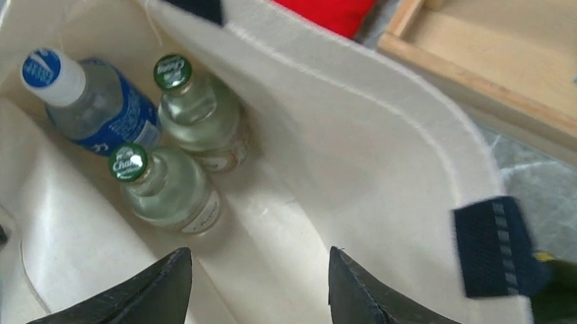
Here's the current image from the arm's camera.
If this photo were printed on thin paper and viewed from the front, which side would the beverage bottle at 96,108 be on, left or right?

Left

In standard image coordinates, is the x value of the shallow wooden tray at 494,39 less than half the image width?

No

